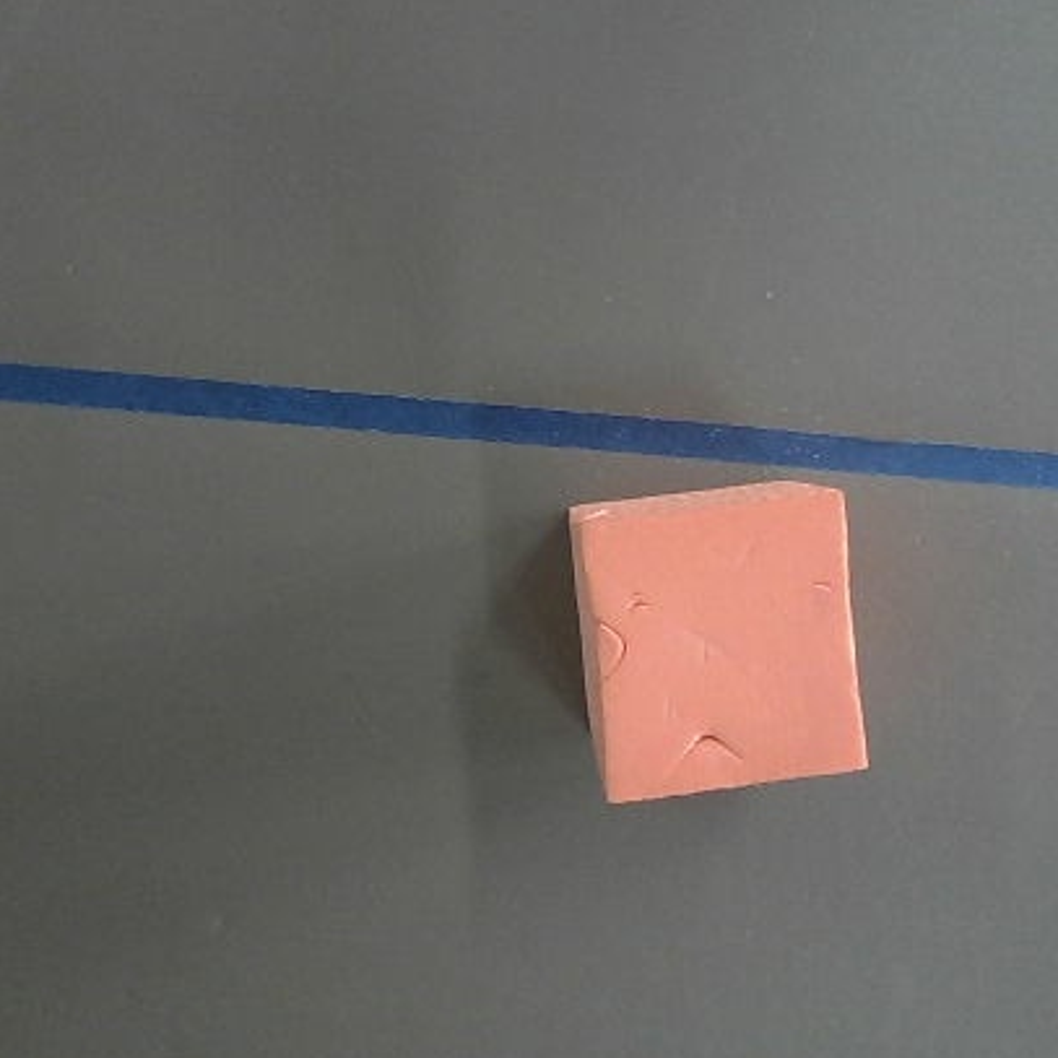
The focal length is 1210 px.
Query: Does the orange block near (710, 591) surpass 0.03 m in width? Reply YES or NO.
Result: YES.
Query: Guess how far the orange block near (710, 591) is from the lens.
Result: The depth is 26.2 cm.
